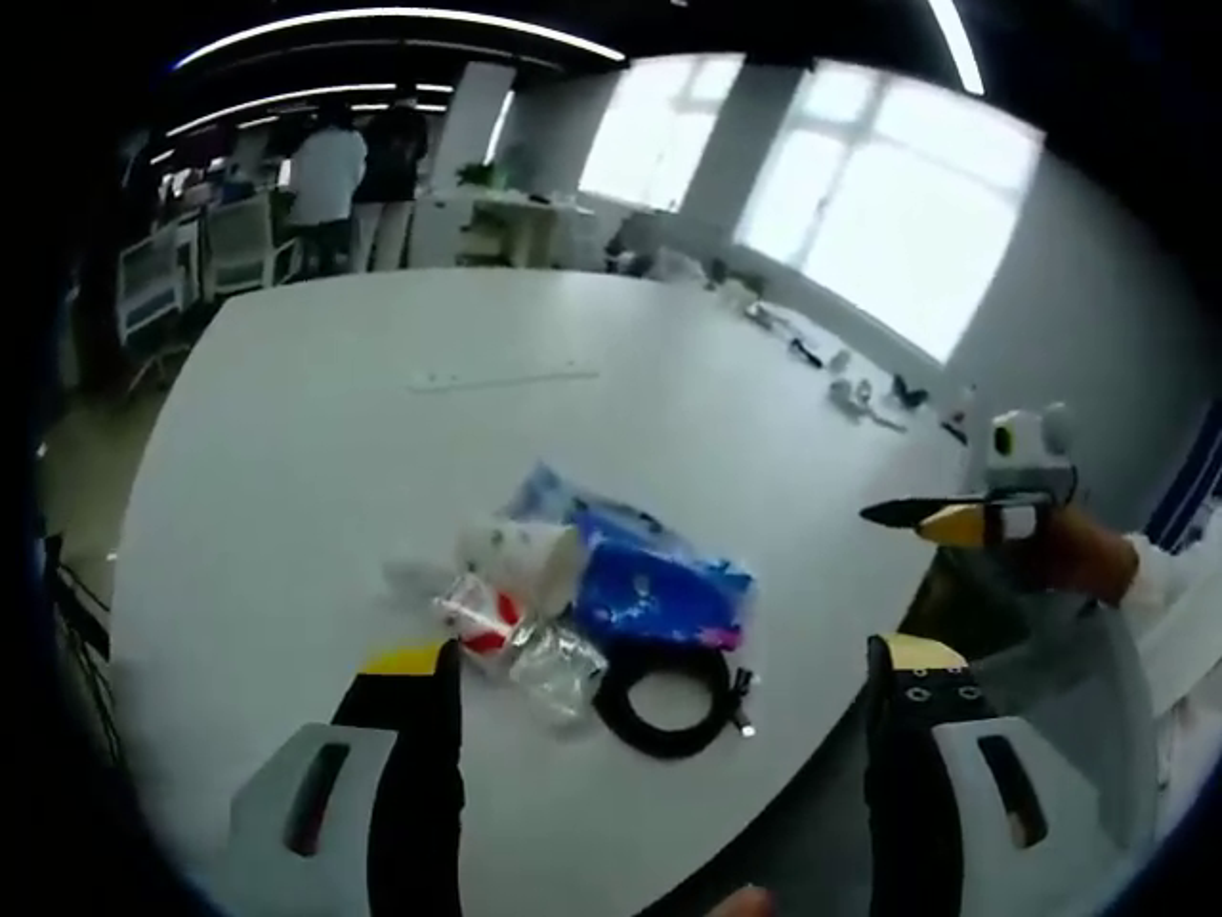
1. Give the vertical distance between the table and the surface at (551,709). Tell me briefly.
Its height is 0.0 centimeters.
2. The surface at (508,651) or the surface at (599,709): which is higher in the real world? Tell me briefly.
The surface at (508,651) is higher.
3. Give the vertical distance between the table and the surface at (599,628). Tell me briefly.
Its height is 3.4 centimeters.
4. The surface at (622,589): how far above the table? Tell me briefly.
It's 3.8 centimeters up.
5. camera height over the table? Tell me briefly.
It's 29.3 centimeters up.
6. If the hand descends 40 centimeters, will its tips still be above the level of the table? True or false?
false
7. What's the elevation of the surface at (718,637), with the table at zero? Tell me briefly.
It's 4.8 centimeters up.
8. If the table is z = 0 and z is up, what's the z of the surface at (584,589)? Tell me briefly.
It's 3.6 centimeters up.
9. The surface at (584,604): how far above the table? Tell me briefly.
Its height is 3.5 centimeters.
